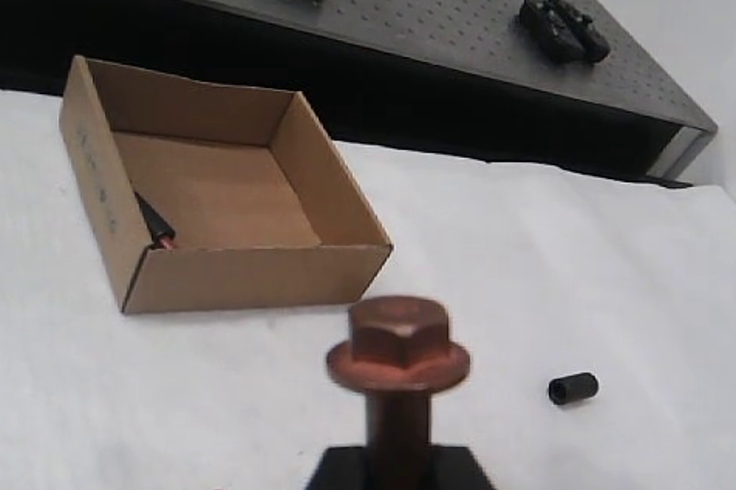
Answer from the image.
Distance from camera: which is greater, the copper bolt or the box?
the box

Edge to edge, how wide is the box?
15.8cm

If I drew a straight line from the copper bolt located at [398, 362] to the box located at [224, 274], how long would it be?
31.3cm

